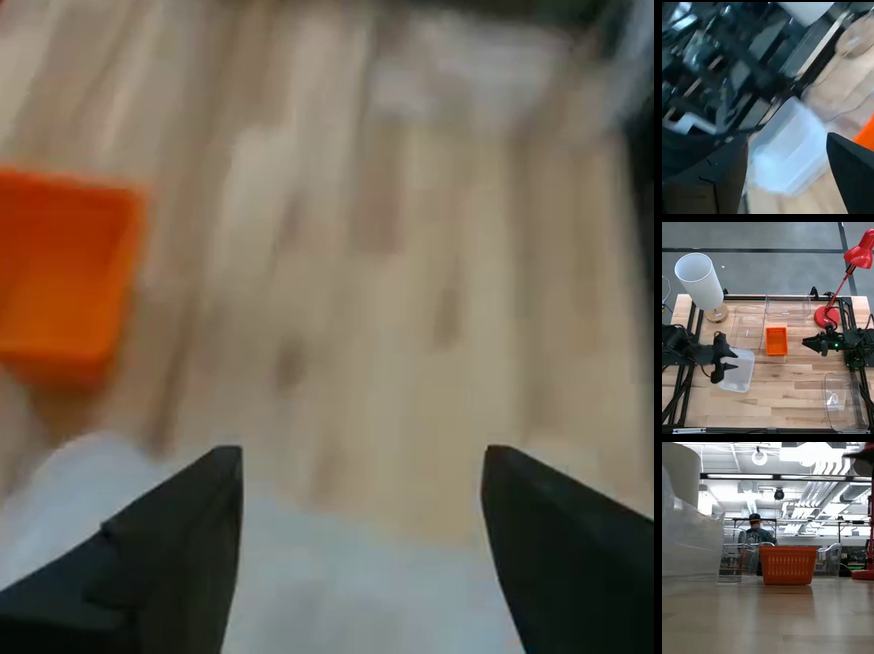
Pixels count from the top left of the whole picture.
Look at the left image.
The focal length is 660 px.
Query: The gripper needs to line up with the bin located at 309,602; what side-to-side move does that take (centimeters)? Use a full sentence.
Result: The off-center distance of the bin located at 309,602 from the gripper centerline is 1.3 cm left.
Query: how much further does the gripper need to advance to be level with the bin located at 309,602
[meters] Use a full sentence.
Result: The bin located at 309,602 lies ahead of the gripper tips, along the gripper axis, by 0.210 m.
